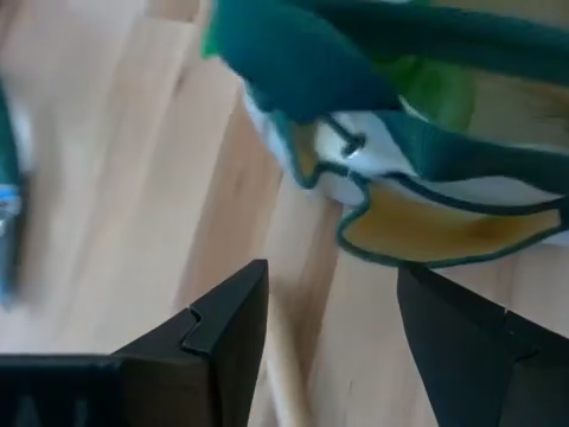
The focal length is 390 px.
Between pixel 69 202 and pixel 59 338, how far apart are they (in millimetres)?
85

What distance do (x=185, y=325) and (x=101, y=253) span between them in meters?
0.198

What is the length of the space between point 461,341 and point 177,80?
0.817 ft

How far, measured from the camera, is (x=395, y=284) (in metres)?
0.216

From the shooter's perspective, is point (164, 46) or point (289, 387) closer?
point (289, 387)

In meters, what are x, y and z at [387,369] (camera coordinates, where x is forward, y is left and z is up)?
(0.207, -0.056, -0.085)

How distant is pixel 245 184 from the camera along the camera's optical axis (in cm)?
24.0

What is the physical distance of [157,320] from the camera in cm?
22.8

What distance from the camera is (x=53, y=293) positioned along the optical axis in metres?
0.240

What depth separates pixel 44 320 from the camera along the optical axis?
0.237m

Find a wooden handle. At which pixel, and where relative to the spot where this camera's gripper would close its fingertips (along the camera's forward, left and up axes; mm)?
(285, 380), offset (102, 14, -72)

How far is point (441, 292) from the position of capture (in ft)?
0.269

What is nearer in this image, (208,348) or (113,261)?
(208,348)

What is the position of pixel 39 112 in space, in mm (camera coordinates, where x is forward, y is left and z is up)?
(273, 171, 71)

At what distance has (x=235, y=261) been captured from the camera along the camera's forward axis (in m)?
0.230

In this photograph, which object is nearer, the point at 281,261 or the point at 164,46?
the point at 281,261

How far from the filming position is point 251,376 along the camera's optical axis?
0.291ft

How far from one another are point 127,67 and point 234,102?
0.275 ft
